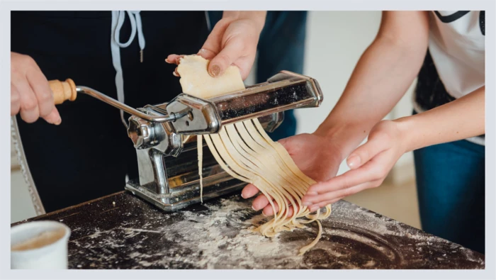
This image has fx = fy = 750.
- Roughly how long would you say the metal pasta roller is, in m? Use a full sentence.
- Physically, the metal pasta roller is about 0.231 meters in length.
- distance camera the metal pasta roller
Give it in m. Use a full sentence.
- Relative to the camera, the metal pasta roller sits at a depth of 0.836 meters.
